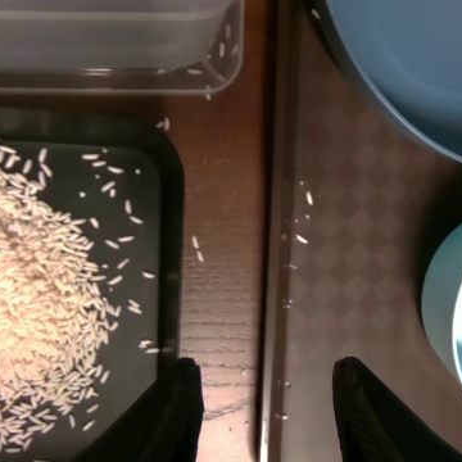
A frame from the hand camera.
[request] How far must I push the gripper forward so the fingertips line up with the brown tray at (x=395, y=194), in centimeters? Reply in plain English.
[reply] The forward offset of the brown tray at (x=395, y=194) from the gripper's fingertips along the gripper's pointing direction is 14.2 centimeters.
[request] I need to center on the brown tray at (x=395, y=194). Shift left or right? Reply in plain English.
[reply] The brown tray at (x=395, y=194) is positioned to the gripper's right.
